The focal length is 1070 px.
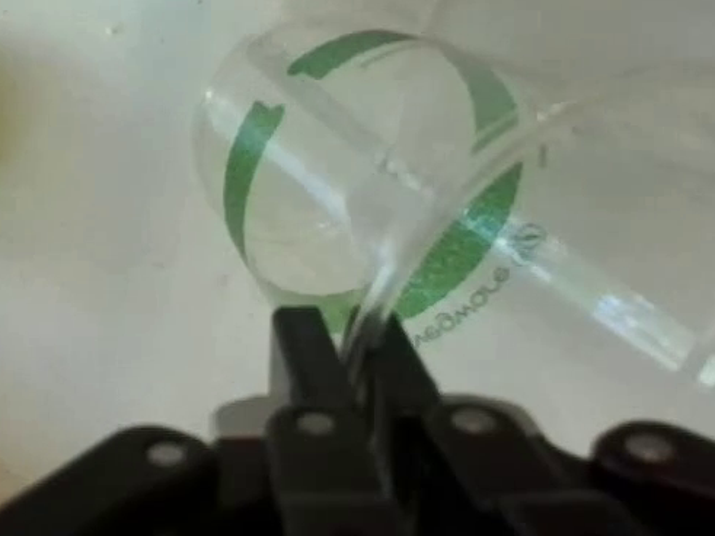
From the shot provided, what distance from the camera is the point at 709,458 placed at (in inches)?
5.09

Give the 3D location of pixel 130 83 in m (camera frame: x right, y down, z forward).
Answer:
(-0.062, -0.051, 0.287)

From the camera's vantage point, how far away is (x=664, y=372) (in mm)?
269

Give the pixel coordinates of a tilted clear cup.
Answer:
(472,242)

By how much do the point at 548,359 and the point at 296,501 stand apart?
0.176 metres

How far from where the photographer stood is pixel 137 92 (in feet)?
0.941

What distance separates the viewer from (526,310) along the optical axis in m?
0.275

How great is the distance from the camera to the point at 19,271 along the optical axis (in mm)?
300

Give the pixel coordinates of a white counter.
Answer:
(85,204)

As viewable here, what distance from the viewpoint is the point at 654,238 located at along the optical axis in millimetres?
264

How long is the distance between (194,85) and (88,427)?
103 mm

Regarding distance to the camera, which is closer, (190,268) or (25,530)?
(25,530)

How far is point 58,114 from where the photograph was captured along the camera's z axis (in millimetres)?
292

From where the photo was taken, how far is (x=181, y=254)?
0.291 m

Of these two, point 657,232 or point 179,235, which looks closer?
point 657,232

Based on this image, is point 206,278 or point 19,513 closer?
point 19,513

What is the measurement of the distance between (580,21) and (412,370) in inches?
5.62

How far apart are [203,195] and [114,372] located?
0.058m

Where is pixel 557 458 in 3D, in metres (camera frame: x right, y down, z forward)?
(0.022, 0.022, 0.130)
